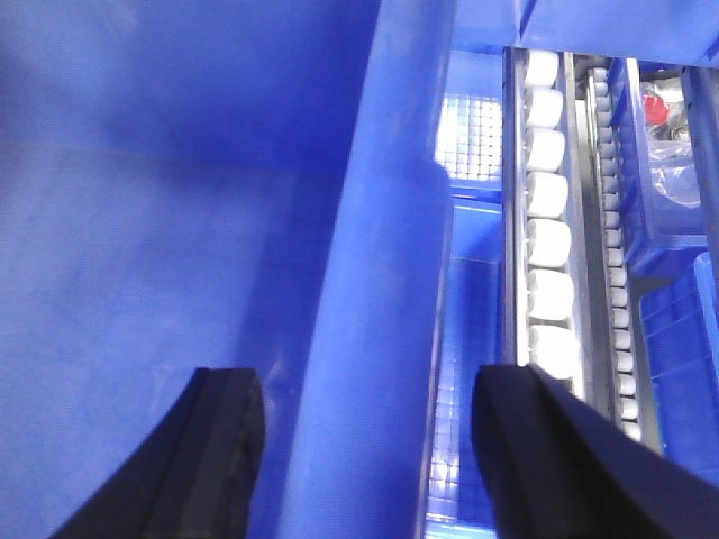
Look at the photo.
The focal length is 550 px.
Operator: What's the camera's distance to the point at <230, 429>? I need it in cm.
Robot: about 9.4 cm
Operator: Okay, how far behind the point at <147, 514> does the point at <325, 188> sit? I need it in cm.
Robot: about 25.8 cm
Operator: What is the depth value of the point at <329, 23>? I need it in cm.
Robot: about 22.4 cm
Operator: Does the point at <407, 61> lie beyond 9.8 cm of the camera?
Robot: yes
